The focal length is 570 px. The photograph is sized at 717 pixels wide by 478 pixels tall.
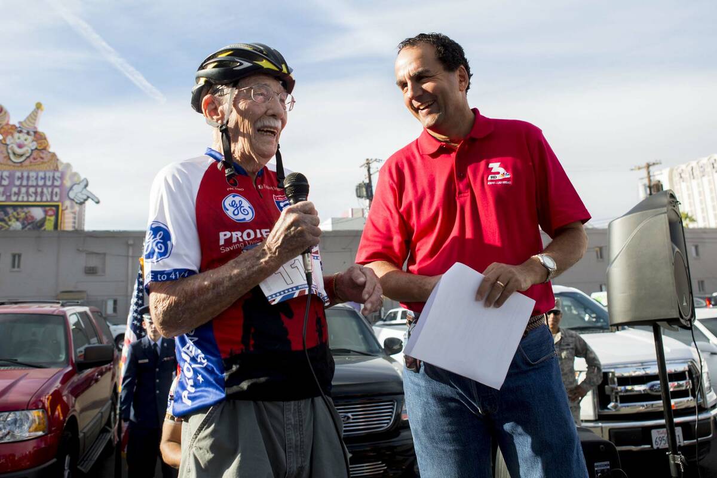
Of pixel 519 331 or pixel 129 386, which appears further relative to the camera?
pixel 129 386

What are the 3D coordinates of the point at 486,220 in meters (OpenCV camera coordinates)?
(0.50, -0.07, 2.23)

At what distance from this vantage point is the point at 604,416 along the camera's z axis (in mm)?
6020

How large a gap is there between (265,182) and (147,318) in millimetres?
4554

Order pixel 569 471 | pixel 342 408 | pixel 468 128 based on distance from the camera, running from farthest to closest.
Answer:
pixel 342 408 > pixel 468 128 > pixel 569 471

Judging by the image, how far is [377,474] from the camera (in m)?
5.01

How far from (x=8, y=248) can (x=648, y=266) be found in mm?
39492

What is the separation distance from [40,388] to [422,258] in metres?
3.92

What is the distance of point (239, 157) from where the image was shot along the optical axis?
202 cm

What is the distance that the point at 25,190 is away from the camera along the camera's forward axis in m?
43.7

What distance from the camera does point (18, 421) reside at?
4363 mm

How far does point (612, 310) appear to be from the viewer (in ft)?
11.0

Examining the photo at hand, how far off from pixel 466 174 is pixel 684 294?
1.75 meters

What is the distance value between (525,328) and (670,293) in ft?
4.67

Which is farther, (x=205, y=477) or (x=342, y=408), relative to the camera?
(x=342, y=408)

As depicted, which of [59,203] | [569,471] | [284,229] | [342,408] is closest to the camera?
[284,229]

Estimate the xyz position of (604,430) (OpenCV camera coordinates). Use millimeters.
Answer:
(2525, 1966, 5840)

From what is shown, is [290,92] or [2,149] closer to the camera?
[290,92]

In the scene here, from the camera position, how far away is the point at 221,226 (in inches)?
70.8

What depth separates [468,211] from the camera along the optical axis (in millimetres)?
2256

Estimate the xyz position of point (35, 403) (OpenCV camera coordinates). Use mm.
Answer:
(-2551, 1295, 4492)

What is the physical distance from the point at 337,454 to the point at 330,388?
8.6 inches

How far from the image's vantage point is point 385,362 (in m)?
6.03
